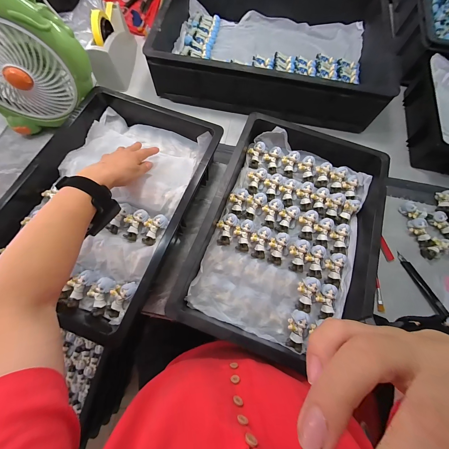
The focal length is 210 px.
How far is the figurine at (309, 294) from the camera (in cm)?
38.9
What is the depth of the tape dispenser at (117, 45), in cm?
56.4
